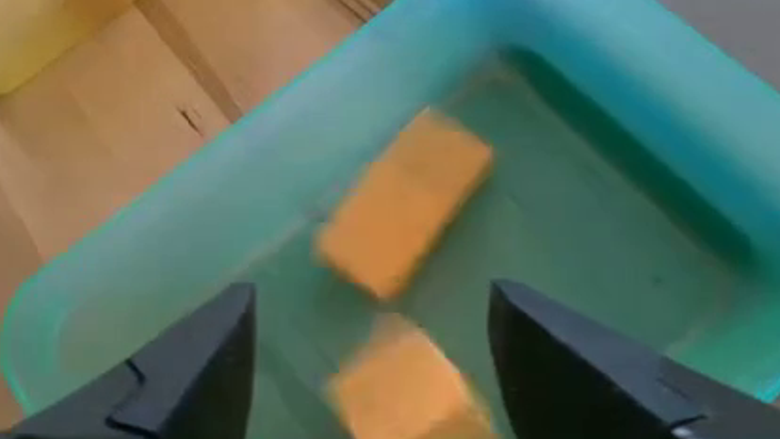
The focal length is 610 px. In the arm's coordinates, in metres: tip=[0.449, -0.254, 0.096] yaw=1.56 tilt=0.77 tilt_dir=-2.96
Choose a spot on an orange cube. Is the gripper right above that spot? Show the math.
Orange cube: at (411, 409)
Spot straight below the gripper: (403, 361)
Offset right in the picture ≈ 0.002 m
Offset up in the picture ≈ -0.013 m
Picture right, in the arm's axes = (cos(yaw), sin(yaw)) = (cos(1.56), sin(1.56)) = (0.011, 1.000)
Picture up, in the arm's axes = (-sin(yaw), cos(yaw)) = (-1.000, 0.011)
Move = offset right × picture right + offset up × picture up = 0.002 × (0.011, 1.000) + (-0.013) × (-1.000, 0.011) = (0.013, 0.002) m
Goal = tip + move = (0.449, -0.254) + (0.013, 0.002) = (0.462, -0.252) m
Length of the move = √(0.013² + 0.002²) = 0.013 m
Lined up (within 0.02 m)? 0.013 < 0.02, so yes
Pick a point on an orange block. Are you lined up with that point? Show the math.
Orange block: at (390, 219)
Spot straight below the gripper: (403, 361)
Offset right in the picture ≈ -0.003 m
Offset up in the picture ≈ 0.047 m
Picture right, in the arm's axes = (cos(yaw), sin(yaw)) = (cos(1.56), sin(1.56)) = (0.011, 1.000)
Picture up, in the arm's axes = (-sin(yaw), cos(yaw)) = (-1.000, 0.011)
Move = offset right × picture right + offset up × picture up = -0.003 × (0.011, 1.000) + 0.047 × (-1.000, 0.011) = (-0.047, -0.002) m
Goal = tip + move = (0.449, -0.254) + (-0.047, -0.002) = (0.402, -0.256) m
Length of the move = √((-0.047)² + (-0.002)²) = 0.047 m
Lined up (within 0.02 m)? 0.047 ≥ 0.02, so no
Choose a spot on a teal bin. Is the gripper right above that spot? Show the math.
Teal bin: at (679, 208)
Spot straight below the gripper: (403, 361)
Offset right in the picture ≈ 0.089 m
Offset up in the picture ≈ 0.049 m
Picture right, in the arm's axes = (cos(yaw), sin(yaw)) = (cos(1.56), sin(1.56)) = (0.011, 1.000)
Picture up, in the arm's axes = (-sin(yaw), cos(yaw)) = (-1.000, 0.011)
Move = offset right × picture right + offset up × picture up = 0.089 × (0.011, 1.000) + 0.049 × (-1.000, 0.011) = (-0.048, 0.090) m
Goal = tip + move = (0.449, -0.254) + (-0.048, 0.090) = (0.401, -0.164) m
Length of the move = √((-0.048)² + 0.090²) = 0.102 m
Lined up (within 0.02 m)? 0.102 ≥ 0.02, so no
